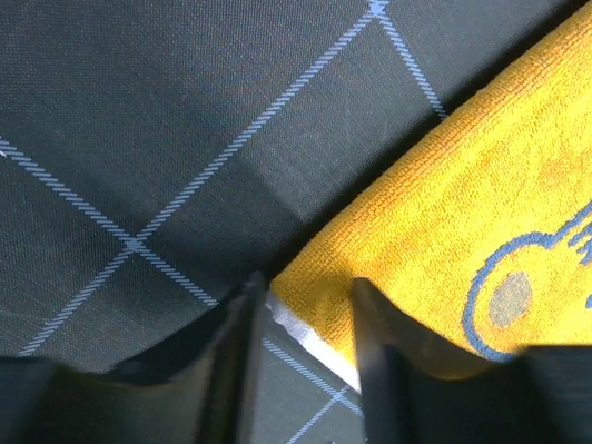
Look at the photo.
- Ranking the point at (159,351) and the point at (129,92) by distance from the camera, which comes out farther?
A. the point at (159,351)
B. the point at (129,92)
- B
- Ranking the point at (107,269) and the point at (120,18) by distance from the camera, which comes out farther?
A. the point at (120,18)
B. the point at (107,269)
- B
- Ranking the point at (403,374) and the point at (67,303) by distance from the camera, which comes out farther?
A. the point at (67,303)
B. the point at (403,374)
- A
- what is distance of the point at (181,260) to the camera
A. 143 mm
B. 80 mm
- A
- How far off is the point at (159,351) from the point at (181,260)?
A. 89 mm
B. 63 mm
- B
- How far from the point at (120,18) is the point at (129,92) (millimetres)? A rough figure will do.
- 19 mm
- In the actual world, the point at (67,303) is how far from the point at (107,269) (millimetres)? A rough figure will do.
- 16 mm
